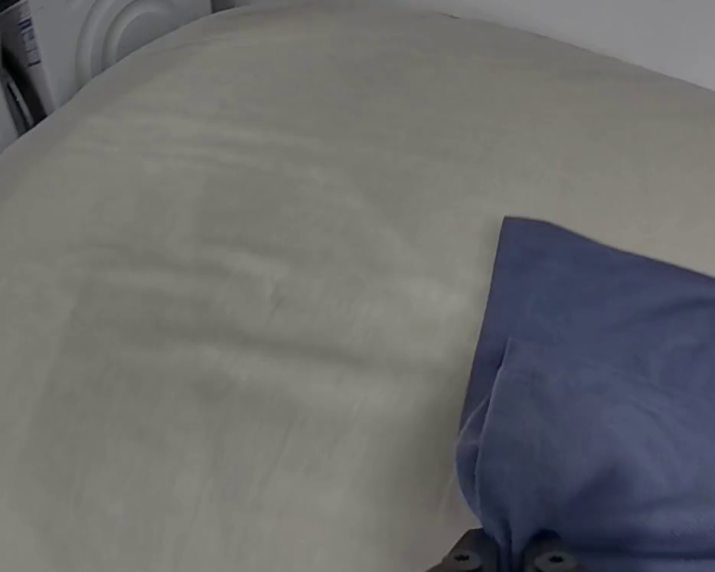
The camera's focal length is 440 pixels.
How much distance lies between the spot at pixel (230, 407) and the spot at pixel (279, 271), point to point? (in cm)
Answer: About 11.0 centimeters.
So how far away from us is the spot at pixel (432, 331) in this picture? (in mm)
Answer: About 276 millimeters.
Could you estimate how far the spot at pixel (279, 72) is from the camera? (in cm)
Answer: About 61.0 centimeters.
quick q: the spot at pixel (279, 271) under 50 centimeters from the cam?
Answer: Yes.
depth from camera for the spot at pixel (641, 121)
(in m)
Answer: About 0.499 meters.
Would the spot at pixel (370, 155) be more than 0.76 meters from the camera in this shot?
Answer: No.
